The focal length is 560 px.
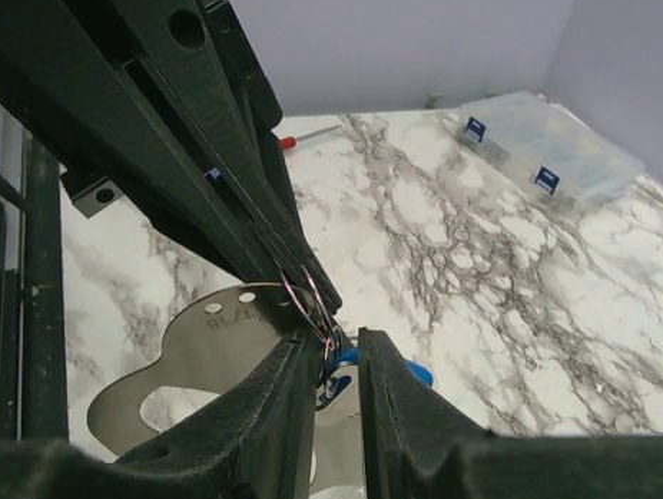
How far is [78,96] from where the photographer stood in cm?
13.7

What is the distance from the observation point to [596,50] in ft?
2.628

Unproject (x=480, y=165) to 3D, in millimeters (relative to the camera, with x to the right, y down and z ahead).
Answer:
(185, -103, 691)

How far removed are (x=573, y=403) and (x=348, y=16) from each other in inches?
21.16

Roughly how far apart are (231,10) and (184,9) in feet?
0.123

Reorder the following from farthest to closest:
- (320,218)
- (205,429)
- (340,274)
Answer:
(320,218) → (340,274) → (205,429)

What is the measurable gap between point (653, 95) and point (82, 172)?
29.72 inches

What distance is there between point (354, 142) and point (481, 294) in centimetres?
27.2

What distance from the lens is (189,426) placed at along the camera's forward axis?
84 mm

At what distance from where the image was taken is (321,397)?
0.483 ft

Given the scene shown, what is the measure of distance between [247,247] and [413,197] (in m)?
0.486

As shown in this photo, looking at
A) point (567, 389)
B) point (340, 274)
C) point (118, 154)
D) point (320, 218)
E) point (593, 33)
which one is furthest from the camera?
point (593, 33)

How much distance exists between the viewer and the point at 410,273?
1.735ft

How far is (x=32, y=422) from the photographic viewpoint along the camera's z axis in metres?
0.380

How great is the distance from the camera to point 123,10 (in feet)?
0.447

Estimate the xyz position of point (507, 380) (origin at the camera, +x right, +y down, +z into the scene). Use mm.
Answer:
(143, 107, 445)

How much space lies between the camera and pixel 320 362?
145 millimetres

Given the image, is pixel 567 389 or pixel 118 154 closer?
pixel 118 154

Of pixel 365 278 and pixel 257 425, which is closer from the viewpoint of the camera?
pixel 257 425

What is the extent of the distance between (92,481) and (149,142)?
0.114 m

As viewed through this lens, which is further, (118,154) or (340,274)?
(340,274)

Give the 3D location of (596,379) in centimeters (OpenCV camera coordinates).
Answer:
(22.3, 10.9, 45.6)

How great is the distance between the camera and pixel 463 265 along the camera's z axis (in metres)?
0.545
